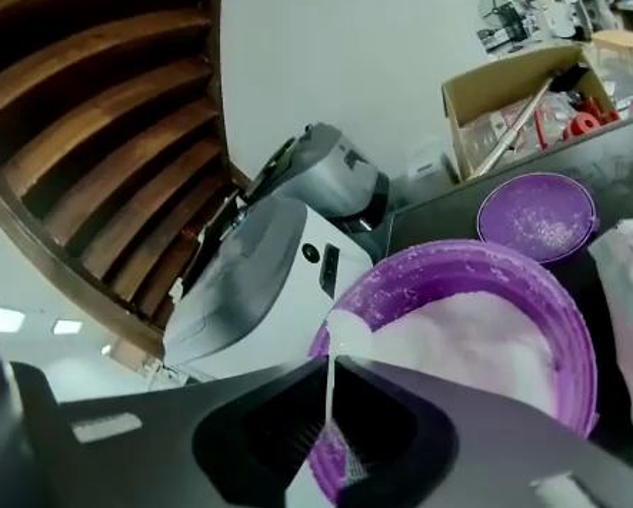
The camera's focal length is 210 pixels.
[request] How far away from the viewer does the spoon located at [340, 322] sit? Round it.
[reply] Maybe 12 cm.
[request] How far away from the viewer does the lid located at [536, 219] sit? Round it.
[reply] Maybe 20 cm.
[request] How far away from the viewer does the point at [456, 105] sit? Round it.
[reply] Maybe 55 cm.
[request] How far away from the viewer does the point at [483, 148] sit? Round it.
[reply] Maybe 55 cm.
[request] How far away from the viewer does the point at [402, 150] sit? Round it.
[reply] Maybe 122 cm.
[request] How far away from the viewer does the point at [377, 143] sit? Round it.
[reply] Maybe 122 cm.
